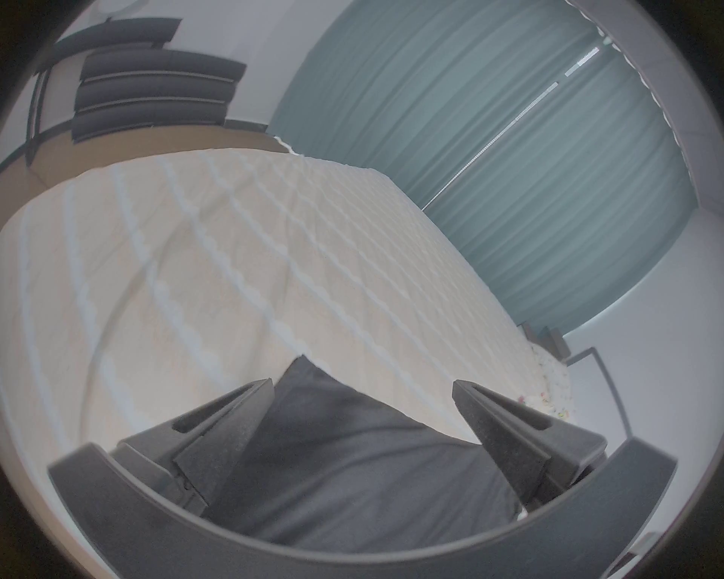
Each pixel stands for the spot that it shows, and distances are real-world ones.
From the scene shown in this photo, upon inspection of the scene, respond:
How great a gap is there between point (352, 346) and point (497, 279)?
1565 millimetres

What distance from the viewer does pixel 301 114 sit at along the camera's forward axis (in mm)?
1383

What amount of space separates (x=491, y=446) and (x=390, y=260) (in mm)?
413

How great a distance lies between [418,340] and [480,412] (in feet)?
0.918

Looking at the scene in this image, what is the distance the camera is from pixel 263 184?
0.324 meters

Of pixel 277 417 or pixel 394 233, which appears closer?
pixel 277 417

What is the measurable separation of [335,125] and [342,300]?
69.56 inches

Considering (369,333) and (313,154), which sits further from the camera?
(313,154)

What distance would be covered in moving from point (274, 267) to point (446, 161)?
4.753 feet

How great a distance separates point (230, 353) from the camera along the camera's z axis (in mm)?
153

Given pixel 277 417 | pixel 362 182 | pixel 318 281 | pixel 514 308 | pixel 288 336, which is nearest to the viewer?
pixel 277 417

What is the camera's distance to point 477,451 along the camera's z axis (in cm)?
24.7

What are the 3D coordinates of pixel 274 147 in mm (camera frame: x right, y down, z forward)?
(-800, -1301, 1471)

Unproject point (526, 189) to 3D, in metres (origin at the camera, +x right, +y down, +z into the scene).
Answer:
(1.129, -0.683, 0.991)

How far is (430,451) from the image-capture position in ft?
0.663

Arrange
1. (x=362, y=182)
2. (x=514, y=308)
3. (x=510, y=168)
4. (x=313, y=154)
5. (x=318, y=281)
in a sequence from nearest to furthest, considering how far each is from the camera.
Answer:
(x=318, y=281), (x=362, y=182), (x=510, y=168), (x=514, y=308), (x=313, y=154)

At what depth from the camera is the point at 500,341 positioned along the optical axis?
667 mm

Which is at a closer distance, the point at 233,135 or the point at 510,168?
the point at 510,168

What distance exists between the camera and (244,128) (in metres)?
1.310

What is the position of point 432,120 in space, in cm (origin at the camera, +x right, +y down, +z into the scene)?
(50.4, -118.9, 106.2)

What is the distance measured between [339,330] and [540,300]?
6.024ft

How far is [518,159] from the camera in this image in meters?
0.930

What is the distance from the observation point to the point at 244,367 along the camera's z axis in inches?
6.07
